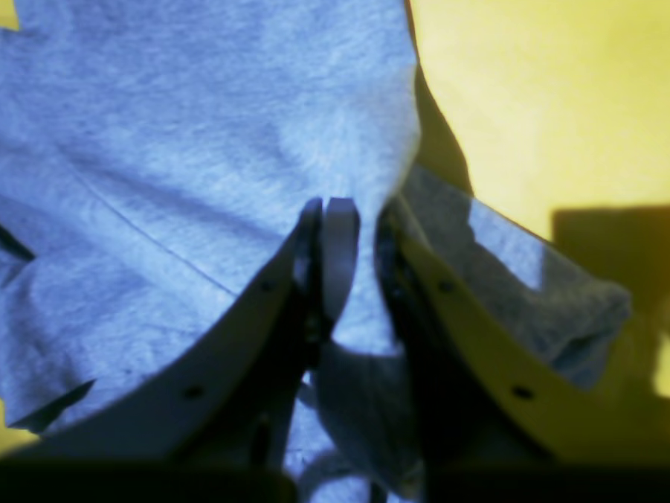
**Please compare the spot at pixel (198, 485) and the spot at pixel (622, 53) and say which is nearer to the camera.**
The spot at pixel (198, 485).

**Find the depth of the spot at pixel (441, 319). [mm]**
76 mm.

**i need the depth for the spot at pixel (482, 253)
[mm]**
136 mm.

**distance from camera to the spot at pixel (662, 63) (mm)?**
124 mm.

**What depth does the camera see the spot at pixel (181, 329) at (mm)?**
190 mm.

